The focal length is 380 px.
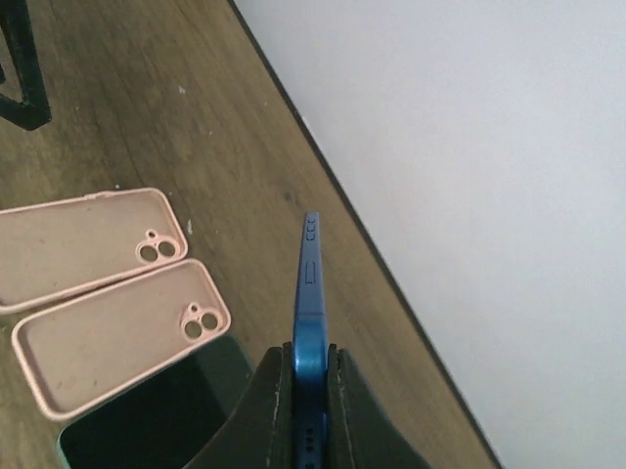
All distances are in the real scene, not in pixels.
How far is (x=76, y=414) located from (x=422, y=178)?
0.440 meters

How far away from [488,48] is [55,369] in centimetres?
50.0

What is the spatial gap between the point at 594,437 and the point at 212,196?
1.722ft

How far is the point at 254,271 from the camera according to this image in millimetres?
405

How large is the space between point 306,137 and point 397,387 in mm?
374

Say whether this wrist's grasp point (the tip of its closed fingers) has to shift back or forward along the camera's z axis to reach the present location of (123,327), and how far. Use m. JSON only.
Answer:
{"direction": "forward", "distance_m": 0.204}

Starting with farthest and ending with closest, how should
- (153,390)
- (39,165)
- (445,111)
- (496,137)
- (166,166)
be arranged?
1. (445,111)
2. (496,137)
3. (166,166)
4. (39,165)
5. (153,390)

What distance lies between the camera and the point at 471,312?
506 millimetres

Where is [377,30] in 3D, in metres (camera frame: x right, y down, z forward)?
(0.085, -0.264, 0.490)

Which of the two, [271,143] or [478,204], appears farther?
[271,143]

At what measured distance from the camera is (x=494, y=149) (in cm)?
43.6

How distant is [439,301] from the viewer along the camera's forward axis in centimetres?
53.4

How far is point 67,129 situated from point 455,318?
506mm

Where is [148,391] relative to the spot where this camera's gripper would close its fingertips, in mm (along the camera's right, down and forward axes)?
(-126, 85, 193)

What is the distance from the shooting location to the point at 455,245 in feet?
1.633

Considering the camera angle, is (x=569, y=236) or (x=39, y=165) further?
(x=569, y=236)

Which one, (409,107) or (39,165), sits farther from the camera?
(409,107)

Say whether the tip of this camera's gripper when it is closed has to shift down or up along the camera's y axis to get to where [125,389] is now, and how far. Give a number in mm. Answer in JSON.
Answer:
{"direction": "down", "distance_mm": 81}

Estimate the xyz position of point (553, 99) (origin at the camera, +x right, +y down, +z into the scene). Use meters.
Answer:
(0.248, -0.139, 0.387)

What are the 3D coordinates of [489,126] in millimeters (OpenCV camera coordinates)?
(204, -123, 433)

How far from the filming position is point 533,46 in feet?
1.267

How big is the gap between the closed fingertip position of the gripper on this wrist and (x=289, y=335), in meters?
0.309

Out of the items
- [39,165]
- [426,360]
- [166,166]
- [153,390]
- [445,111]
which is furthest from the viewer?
[426,360]

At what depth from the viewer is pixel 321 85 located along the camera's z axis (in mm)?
570

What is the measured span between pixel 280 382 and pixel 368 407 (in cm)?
1.8

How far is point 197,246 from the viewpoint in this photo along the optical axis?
0.376m

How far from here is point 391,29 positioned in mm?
477
